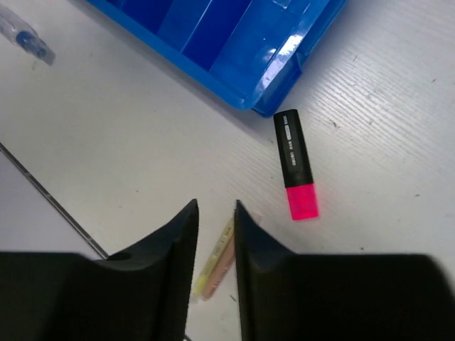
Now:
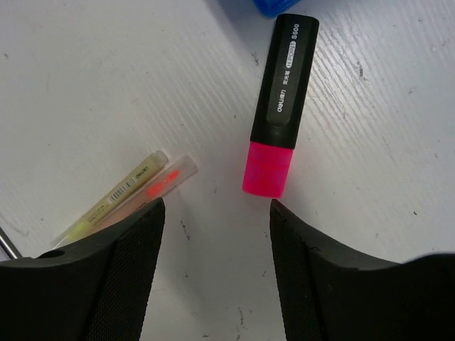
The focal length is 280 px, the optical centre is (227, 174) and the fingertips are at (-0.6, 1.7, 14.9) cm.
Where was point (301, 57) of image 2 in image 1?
[294, 131]
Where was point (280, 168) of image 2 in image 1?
[310, 198]
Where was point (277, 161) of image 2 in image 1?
[306, 194]
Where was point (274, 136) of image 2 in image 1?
[298, 180]
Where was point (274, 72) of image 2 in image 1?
[283, 144]
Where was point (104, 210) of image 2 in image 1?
[213, 264]
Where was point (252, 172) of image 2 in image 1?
[294, 207]
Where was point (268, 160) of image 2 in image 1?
[300, 195]
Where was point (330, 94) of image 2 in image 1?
[322, 143]
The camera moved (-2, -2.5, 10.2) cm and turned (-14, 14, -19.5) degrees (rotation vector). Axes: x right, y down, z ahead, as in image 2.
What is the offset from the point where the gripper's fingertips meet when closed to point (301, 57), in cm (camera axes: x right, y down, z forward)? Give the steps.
In image 1: (294, 131)
Lens distortion: small
Without the rotation = (294, 131) rotated by (14, -14, 19.5) degrees = (250, 75)
Parallax in x = 250 − 301 = -51 px
Pixels from centre = 250 − 227 = 23 px
Depth = (focal length × move right − pixels from centre × move ahead) ÷ parallax = (280 × (-2) − 23 × 10.2) ÷ (-51) = (-560 − 234.6) ÷ (-51) = -794.6 ÷ (-51) = 15.6 cm
Right of the camera = (x − centre x) × depth ÷ focal length = (301 − 227) × 15.6 ÷ 280 = 4.1 cm
Down from the camera = (y − centre y) × depth ÷ focal length = (57 − 174) × 15.6 ÷ 280 = -6.5 cm
From the fingertips = (right, down, depth) − fingertips = (4.1, -6.5, 15.6) − (-0.6, 1.7, 14.9) = (4.7, -8.2, 0.7) cm
Would the fingertips close on that exact spot? no
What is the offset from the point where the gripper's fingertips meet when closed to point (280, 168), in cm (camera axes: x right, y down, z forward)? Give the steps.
In image 1: (310, 198)
Lens distortion: small
Without the rotation = (310, 198) rotated by (14, -14, 19.5) degrees = (239, 145)
Parallax in x = 239 − 280 = -41 px
Pixels from centre = 239 − 227 = 12 px
Depth = (focal length × move right − pixels from centre × move ahead) ÷ parallax = (280 × (-2) − 12 × 10.2) ÷ (-41) = (-560 − 122.4) ÷ (-41) = -682.4 ÷ (-41) = 16.6 cm
Right of the camera = (x − centre x) × depth ÷ focal length = (280 − 227) × 16.6 ÷ 280 = 3.1 cm
Down from the camera = (y − centre y) × depth ÷ focal length = (168 − 174) × 16.6 ÷ 280 = -0.4 cm
From the fingertips = (right, down, depth) − fingertips = (3.1, -0.4, 16.6) − (-0.6, 1.7, 14.9) = (3.7, -2.1, 1.7) cm
Would the fingertips close on that exact spot? no
